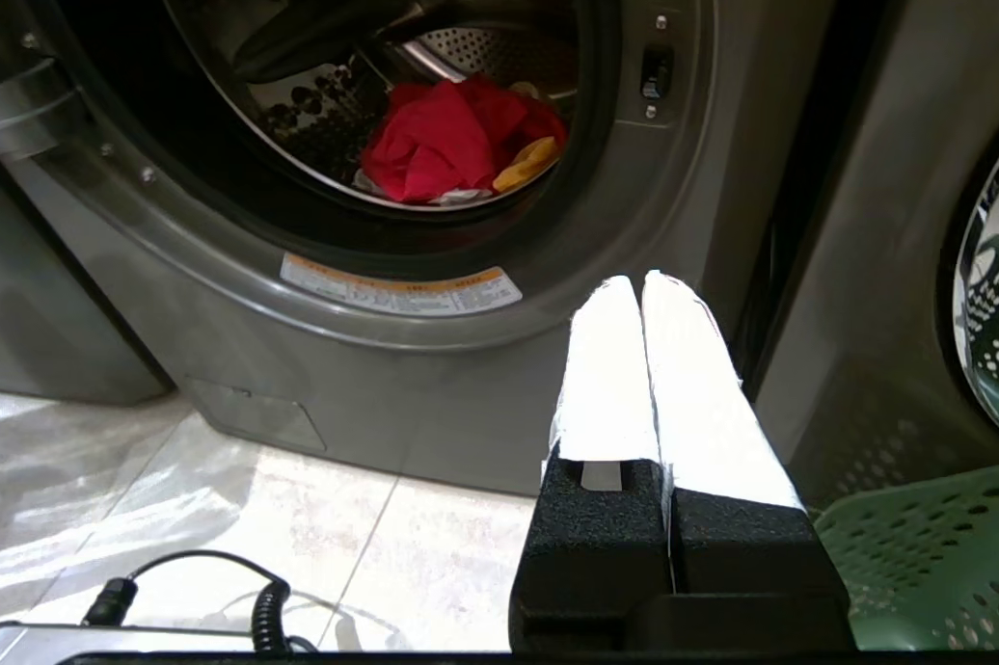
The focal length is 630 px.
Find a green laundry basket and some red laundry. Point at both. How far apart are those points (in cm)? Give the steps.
Green laundry basket: pixel (990, 560), depth ≈ 57.0 cm
Red laundry: pixel (458, 126), depth ≈ 60.0 cm
Gap in the image plane ≈ 63.9 cm
Depth gap = 60.0 - 57.0 = 3.0 cm
Distance = √(gap in the image plane² + depth gap²) = √(63.9² + 3.0²) = 64.0 cm
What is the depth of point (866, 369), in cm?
48.0
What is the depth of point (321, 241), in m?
0.573
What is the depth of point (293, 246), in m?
0.574
